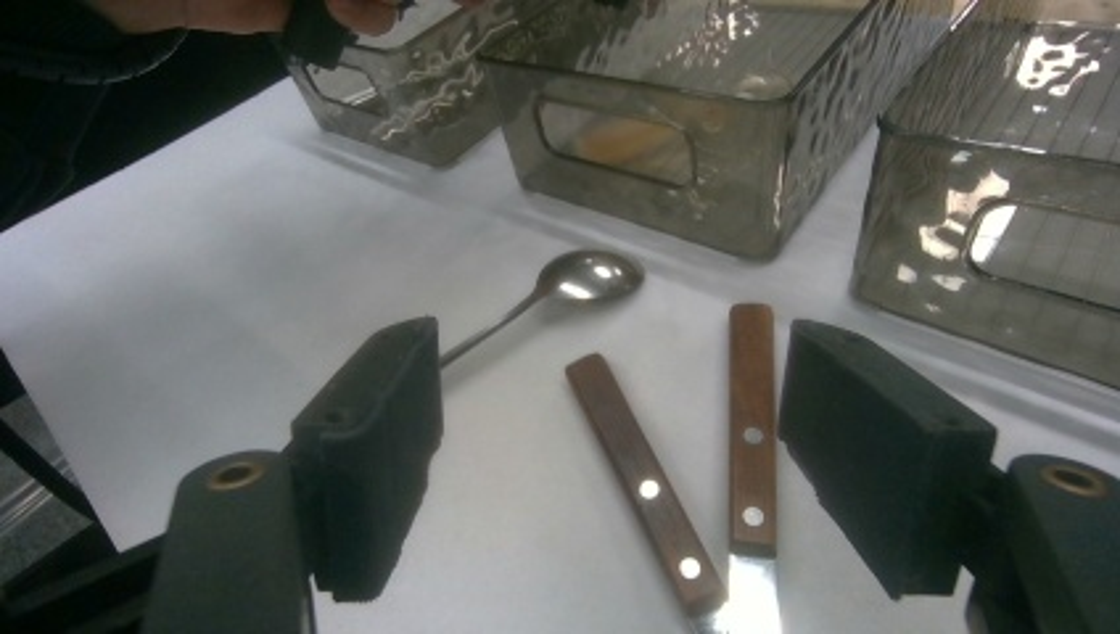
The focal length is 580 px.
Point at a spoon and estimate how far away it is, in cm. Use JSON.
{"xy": [590, 276], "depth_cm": 25.5}
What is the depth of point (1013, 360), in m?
0.196
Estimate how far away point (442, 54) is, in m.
0.321
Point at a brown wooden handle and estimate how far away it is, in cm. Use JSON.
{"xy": [701, 593], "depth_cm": 15.7}
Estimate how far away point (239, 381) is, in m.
0.266
